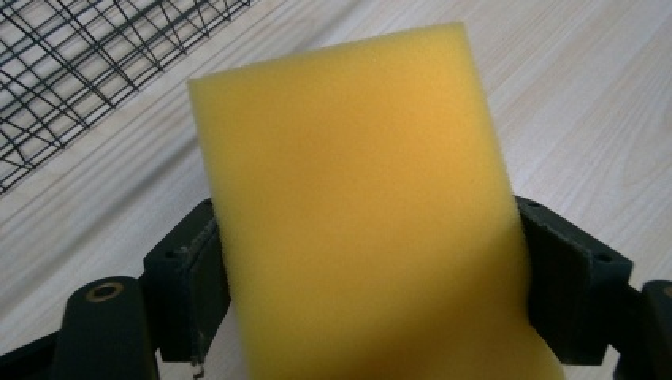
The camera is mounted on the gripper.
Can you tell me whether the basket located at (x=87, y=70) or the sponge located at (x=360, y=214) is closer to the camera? The sponge
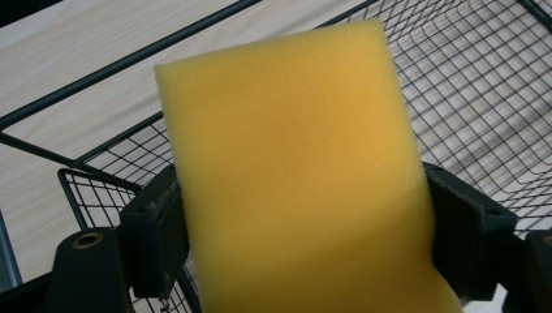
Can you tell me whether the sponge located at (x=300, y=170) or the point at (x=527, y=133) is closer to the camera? The sponge located at (x=300, y=170)
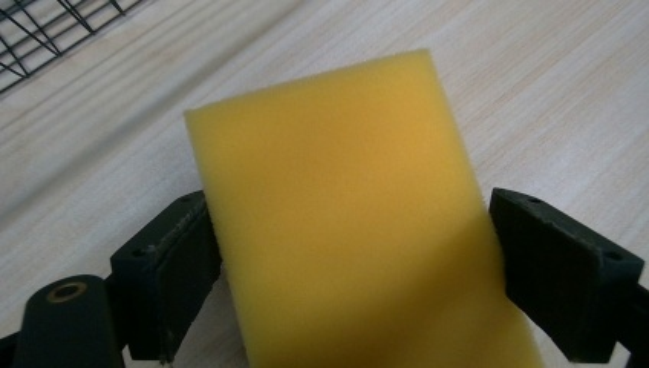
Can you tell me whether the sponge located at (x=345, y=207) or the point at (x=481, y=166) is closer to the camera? The sponge located at (x=345, y=207)
